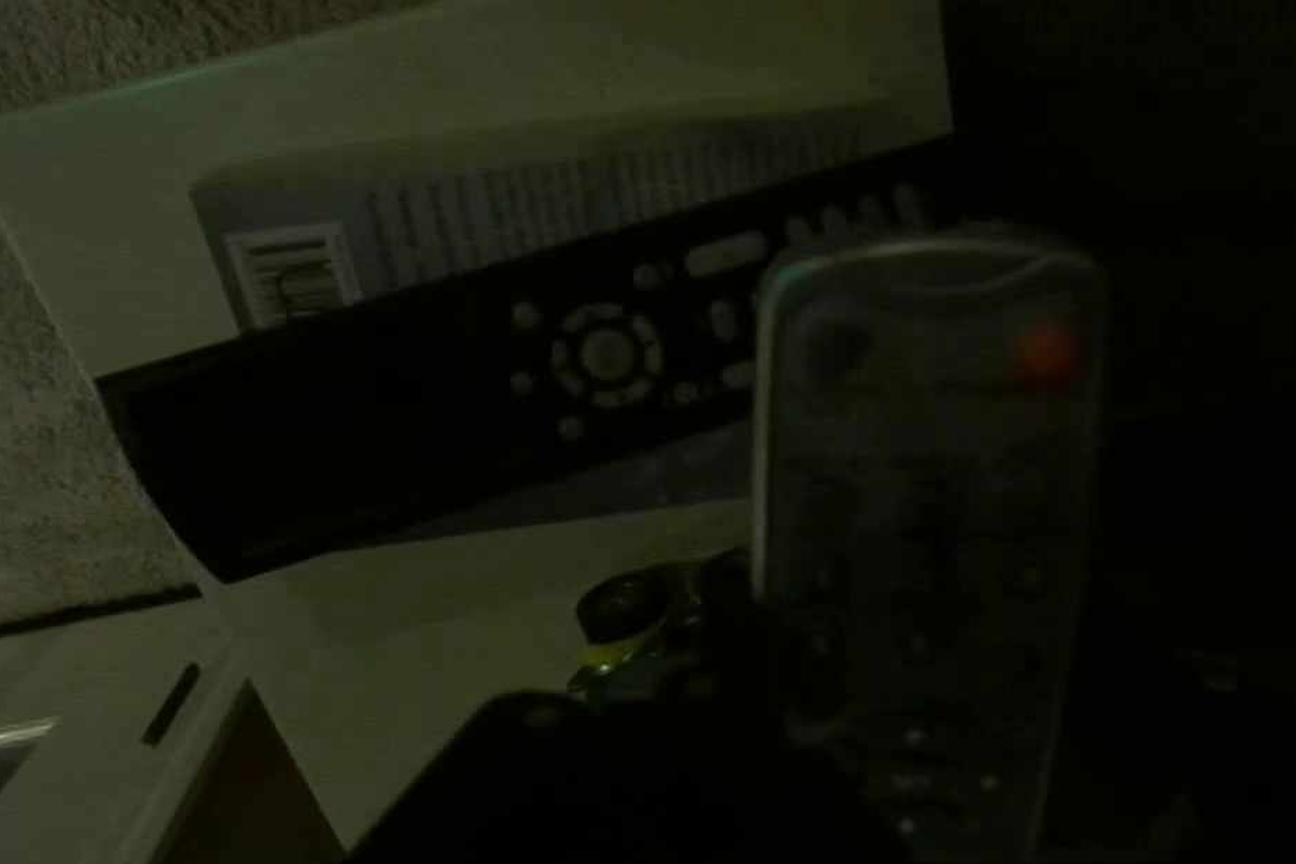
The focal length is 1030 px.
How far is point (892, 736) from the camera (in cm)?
15.8
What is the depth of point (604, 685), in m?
0.319
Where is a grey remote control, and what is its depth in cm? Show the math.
Location: (931, 330)
Endpoints: (755, 538), (1085, 548)
Span in pixels = √((1085 − 755)² + (548 − 538)²) = 330 px
Real span ≈ 4.7 cm
Depth = focal length × real span / span in pixels = 1030 × 4.7 / 330 = 14.7 cm
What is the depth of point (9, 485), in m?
1.083
